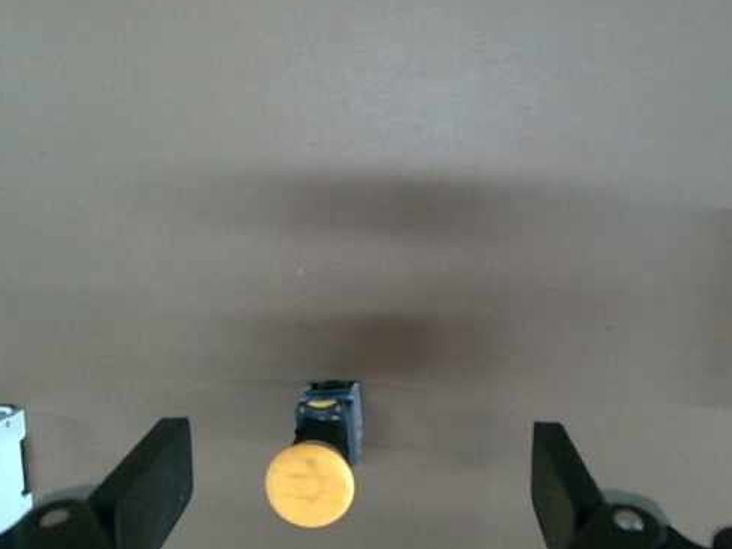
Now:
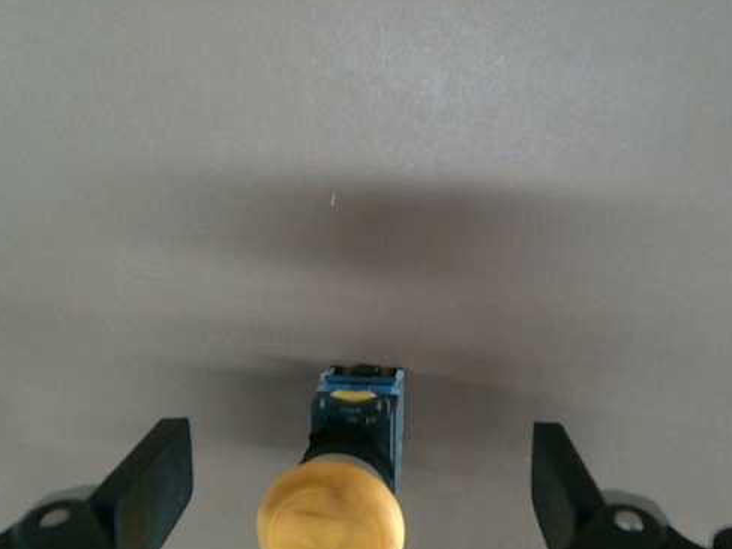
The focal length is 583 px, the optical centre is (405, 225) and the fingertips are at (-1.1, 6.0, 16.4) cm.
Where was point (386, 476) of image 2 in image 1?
[343, 451]
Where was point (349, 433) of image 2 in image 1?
[320, 427]
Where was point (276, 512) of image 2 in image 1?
[276, 476]
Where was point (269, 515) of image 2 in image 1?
[272, 478]
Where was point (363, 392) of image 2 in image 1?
[329, 400]
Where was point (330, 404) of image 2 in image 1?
[307, 409]
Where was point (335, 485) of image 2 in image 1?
[309, 458]
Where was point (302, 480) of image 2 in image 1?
[289, 456]
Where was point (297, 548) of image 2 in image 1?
[290, 496]
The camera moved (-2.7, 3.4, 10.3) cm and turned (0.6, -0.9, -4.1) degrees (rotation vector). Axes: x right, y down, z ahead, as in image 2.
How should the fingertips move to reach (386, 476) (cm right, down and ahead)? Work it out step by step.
Match in image 1: (343, 451)
Lens distortion: small
Corrected for the turn = (343, 451) rotated by (-0.6, 0.9, 4.1) degrees = (336, 453)
Disparity in x = 336 − 386 = -50 px
Pixels from centre = 336 − 405 = -69 px
Depth = (focal length × move right − pixels from centre × move ahead) / disparity = (583 × (-2.7) − (-69) × 10.3) / (-50) = (-1574.1 − (-710.7)) / (-50) = -863.4 / (-50) = 17.3 cm
Right of the camera = (x − centre x) × depth / focal length = (386 − 405) × 17.3 / 583 = -0.6 cm
Down from the camera = (y − centre y) × depth / focal length = (476 − 225) × 17.3 / 583 = 7.4 cm
Offset = (right, down, depth) − fingertips = (-0.6, 7.4, 17.3) − (-1.1, 6.0, 16.4) = (0.5, 1.4, 0.9) cm
Between the fingers? maybe
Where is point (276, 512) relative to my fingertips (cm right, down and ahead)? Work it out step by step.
Match in image 1: (276, 476)
Lens distortion: small
Corrected for the turn = (276, 476) rotated by (-0.6, 0.9, 4.1) degrees = (267, 473)
Disparity in y = 473 − 512 = -39 px
Pixels from centre = 473 − 225 = 248 px
Depth = (focal length × move down − pixels from centre × move ahead) / disparity = (583 × 3.4 − 248 × 10.3) / (-39) = (1982.2 − 2554.4) / (-39) = -572.2 / (-39) = 14.7 cm
Right of the camera = (x − centre x) × depth / focal length = (276 − 405) × 14.7 / 583 = -3.3 cm
Down from the camera = (y − centre y) × depth / focal length = (512 − 225) × 14.7 / 583 = 7.2 cm
Offset = (right, down, depth) − fingertips = (-3.3, 7.2, 14.7) − (-1.1, 6.0, 16.4) = (-2.2, 1.2, -1.7) cm
Between the fingers? maybe
